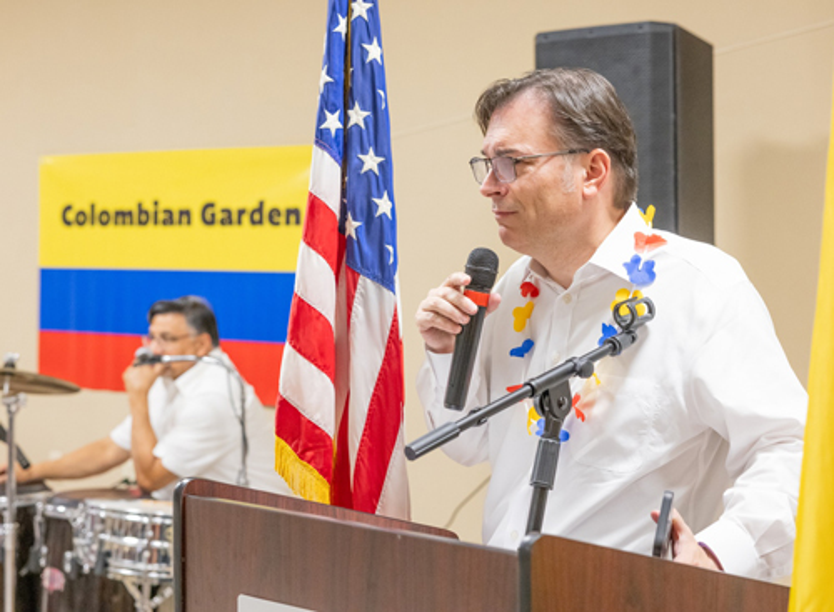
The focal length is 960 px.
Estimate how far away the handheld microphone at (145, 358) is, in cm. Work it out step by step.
Edge pixels: (132, 364), (161, 360)
Physical size across the line of sight ≈ 13.0 cm
Size in pixels = sqrt((161 - 132)^2 + (364 - 360)^2) = 29 px
Distance from the camera = focal length * physical size / size in pixels = 960 * 13.0 / 29 = 430.3 cm
